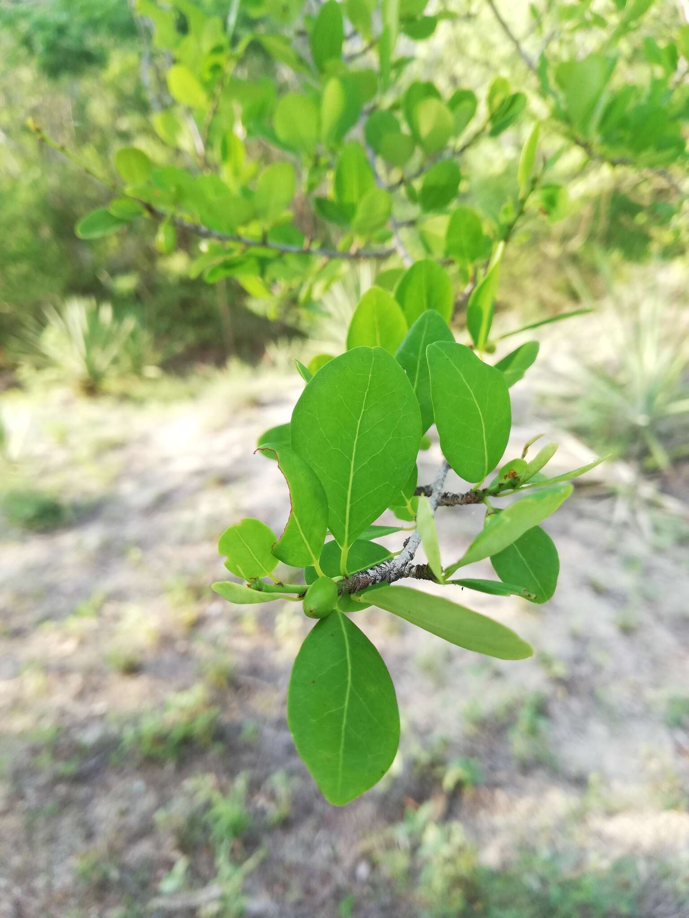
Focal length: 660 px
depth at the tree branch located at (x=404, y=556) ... 7 in
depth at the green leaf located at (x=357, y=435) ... 6 in
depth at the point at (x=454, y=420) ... 7 in
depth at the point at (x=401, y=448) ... 7 in
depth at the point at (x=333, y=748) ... 6 in
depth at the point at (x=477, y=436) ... 7 in
